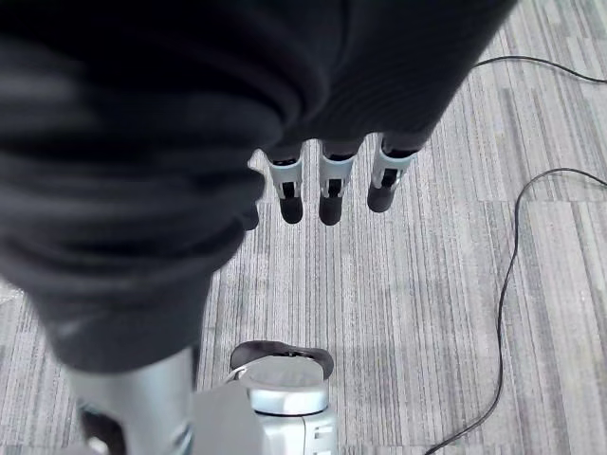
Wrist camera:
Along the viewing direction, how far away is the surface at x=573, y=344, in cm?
roughly 55.8cm

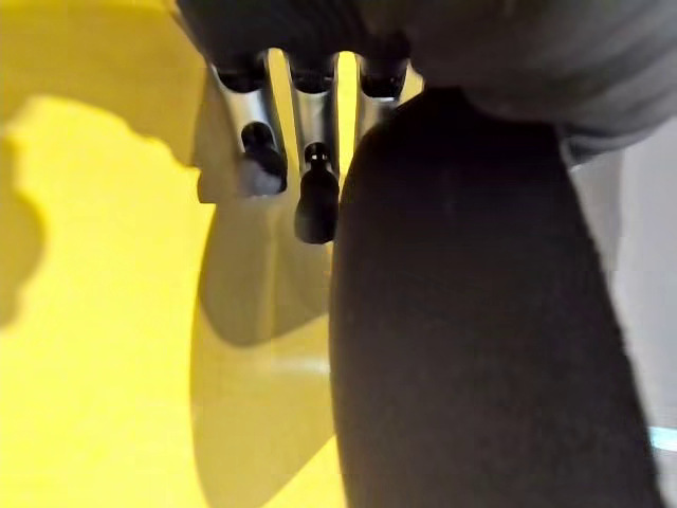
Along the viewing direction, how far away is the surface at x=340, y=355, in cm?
roughly 7.8cm

